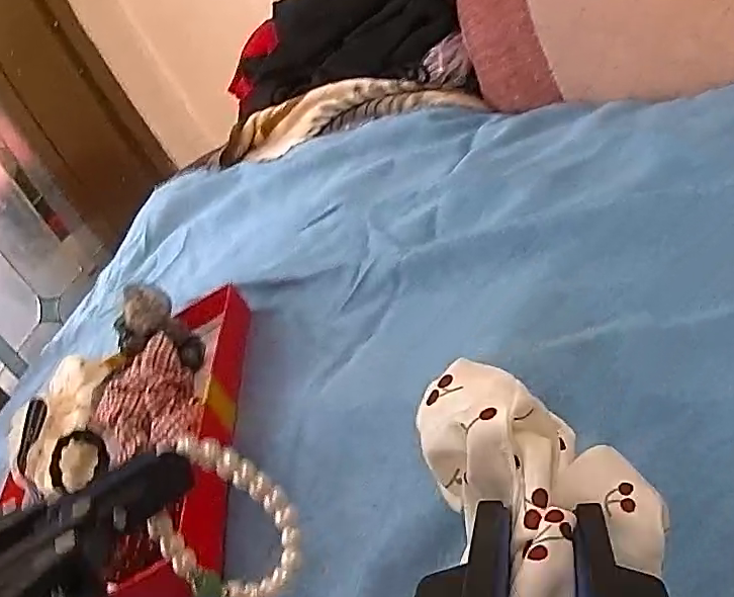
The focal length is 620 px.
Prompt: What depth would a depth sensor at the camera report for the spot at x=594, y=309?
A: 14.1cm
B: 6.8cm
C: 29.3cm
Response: C

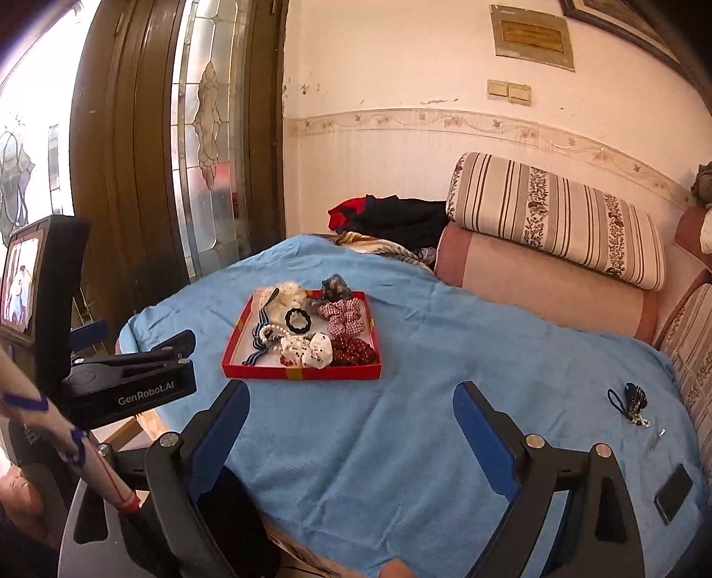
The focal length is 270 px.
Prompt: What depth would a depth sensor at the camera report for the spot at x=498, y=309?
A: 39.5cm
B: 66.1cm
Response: B

